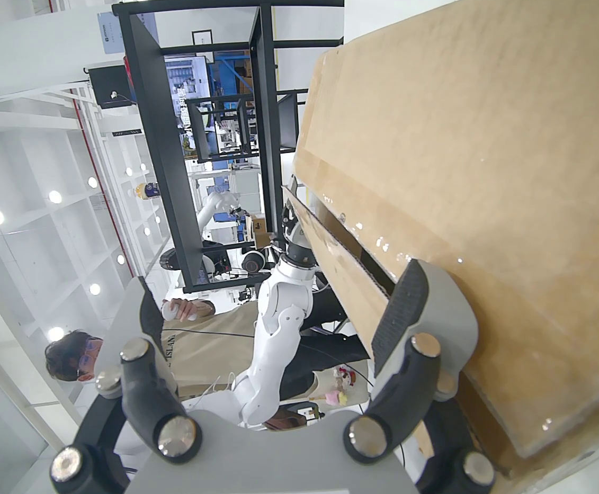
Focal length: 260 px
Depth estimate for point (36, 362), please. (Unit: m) 3.08 m or so.
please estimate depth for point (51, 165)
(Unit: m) It's roughly 3.96 m from the lens.
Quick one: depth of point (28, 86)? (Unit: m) Maybe 2.76 m.
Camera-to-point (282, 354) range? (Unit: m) I'd say 0.51 m.
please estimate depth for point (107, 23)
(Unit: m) 2.68 m.
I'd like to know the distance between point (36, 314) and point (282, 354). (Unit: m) My estimate is 4.98 m.
